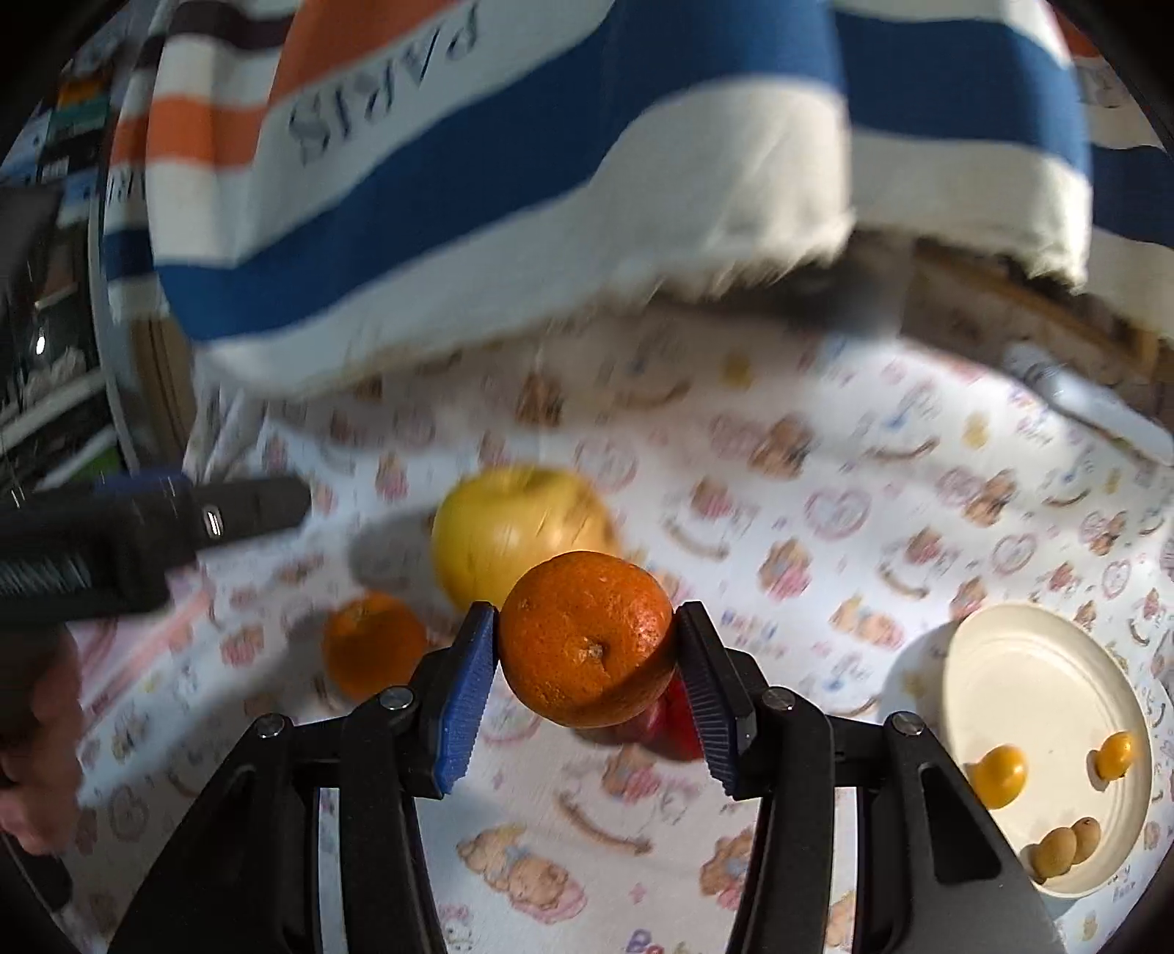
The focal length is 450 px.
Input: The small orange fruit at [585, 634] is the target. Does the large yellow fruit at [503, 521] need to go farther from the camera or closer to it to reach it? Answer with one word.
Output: closer
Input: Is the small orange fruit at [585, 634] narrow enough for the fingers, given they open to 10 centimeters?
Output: yes
